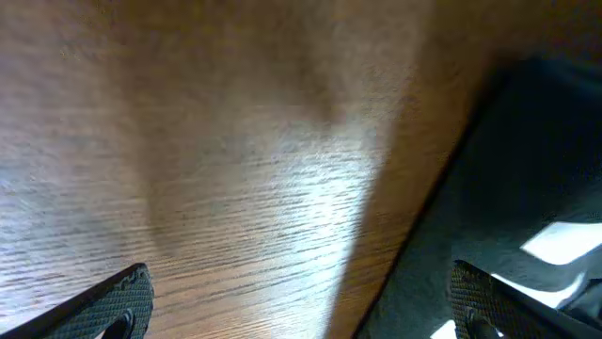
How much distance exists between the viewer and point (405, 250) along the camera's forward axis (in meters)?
0.153

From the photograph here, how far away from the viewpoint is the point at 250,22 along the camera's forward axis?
77mm

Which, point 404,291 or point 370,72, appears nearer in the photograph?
point 370,72

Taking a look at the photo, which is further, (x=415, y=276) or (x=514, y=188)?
(x=415, y=276)

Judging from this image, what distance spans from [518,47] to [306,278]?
127mm

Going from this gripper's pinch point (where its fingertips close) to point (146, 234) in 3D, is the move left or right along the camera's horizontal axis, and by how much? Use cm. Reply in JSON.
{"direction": "left", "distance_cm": 4.9}

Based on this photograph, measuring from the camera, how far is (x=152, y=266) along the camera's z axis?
0.104 m

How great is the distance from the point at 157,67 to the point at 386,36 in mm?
66

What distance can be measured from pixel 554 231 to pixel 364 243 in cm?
7.1

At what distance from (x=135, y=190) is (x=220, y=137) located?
2.9 cm

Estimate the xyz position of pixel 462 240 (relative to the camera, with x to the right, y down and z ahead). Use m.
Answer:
(0.069, 0.030, 0.131)

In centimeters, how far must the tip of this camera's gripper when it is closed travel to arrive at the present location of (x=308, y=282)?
4.9

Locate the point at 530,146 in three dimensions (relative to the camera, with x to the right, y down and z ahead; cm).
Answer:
(8.2, -0.9, 10.9)

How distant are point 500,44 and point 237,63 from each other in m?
0.096

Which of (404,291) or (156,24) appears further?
(404,291)

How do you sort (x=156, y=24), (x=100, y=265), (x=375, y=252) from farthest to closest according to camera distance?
(x=375, y=252) > (x=100, y=265) > (x=156, y=24)

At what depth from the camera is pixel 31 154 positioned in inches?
2.92

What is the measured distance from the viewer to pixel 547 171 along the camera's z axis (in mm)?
105

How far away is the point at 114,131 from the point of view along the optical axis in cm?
7.9

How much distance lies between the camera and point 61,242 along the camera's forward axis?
8.8 cm

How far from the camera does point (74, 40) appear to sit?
66mm

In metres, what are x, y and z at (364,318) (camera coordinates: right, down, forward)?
(0.036, 0.087, 0.178)

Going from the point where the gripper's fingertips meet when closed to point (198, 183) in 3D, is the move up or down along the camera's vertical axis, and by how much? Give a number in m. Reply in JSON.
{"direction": "up", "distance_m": 0.030}

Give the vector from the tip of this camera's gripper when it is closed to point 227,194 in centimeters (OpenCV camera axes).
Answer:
(-2.4, -2.6, 0.5)

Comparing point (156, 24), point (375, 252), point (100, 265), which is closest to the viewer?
point (156, 24)

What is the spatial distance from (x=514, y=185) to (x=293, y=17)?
0.099m

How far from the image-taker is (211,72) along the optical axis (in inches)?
3.15
